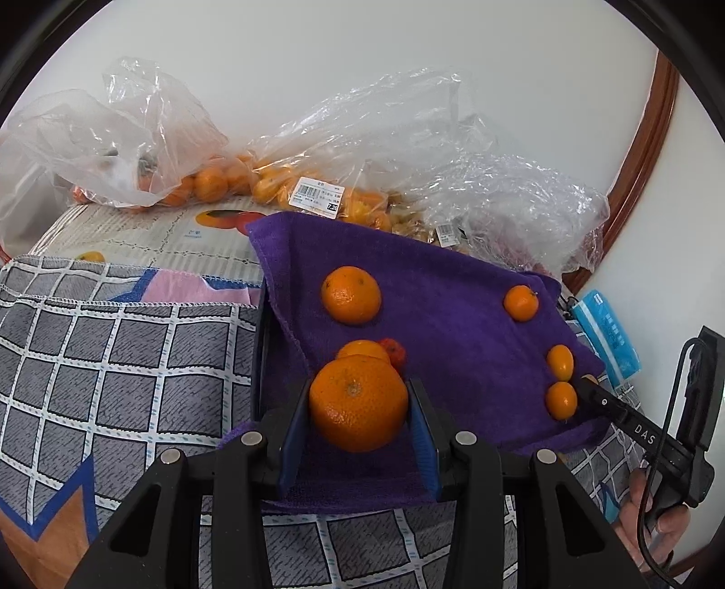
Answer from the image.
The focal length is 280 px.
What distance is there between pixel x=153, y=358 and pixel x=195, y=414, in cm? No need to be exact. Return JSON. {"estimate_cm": 5}
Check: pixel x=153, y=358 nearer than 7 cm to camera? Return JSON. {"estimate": false}
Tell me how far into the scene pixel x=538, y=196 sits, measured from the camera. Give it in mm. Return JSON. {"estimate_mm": 254}
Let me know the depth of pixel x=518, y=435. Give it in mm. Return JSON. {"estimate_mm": 173}
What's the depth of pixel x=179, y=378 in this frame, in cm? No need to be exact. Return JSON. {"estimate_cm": 12}
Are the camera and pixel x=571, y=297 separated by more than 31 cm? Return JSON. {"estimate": true}
